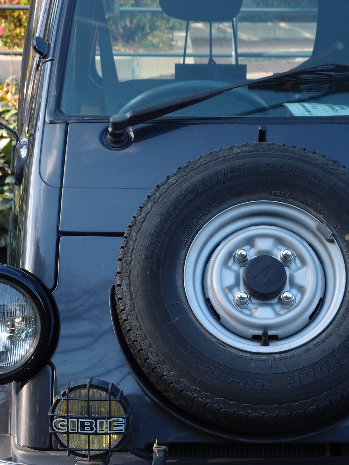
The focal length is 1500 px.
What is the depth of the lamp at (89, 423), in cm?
252.0
